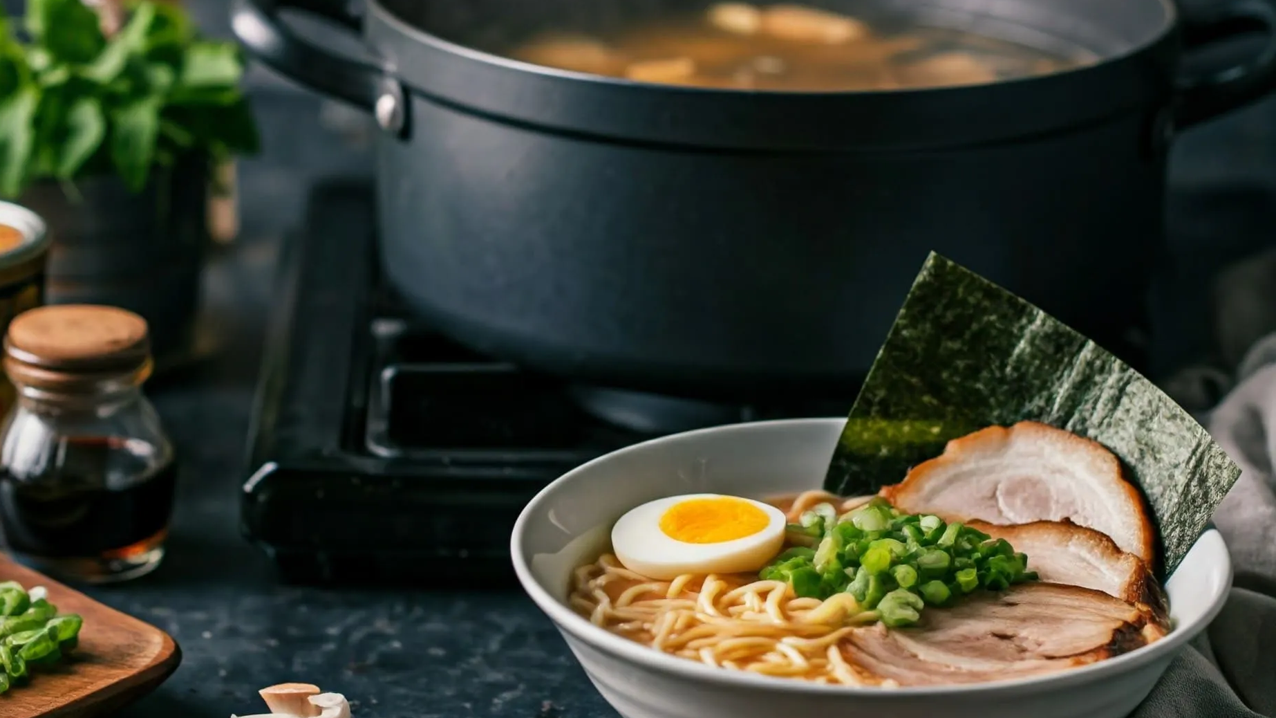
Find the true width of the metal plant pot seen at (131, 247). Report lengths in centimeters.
~6.9 centimetres
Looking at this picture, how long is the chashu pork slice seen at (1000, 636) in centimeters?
~7.8 centimetres
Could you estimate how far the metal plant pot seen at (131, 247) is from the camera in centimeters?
~101.7 centimetres
